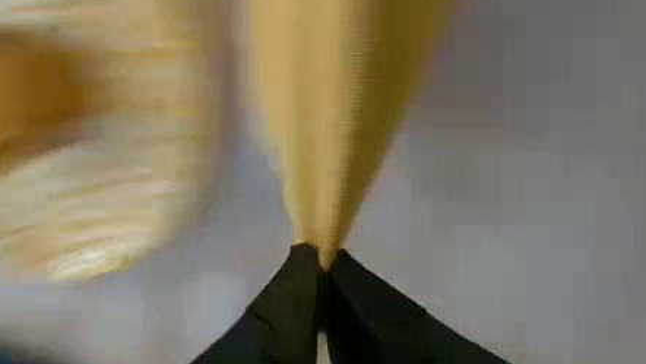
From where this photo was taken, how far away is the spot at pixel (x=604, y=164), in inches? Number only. 8.8
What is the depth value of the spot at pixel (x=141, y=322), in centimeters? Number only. 30.8
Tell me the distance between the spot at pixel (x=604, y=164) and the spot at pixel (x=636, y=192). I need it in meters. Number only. 0.019
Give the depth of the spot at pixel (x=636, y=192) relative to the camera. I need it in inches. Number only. 8.8
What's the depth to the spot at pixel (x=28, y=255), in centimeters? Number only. 30.5
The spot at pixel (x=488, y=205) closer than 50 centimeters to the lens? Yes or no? yes
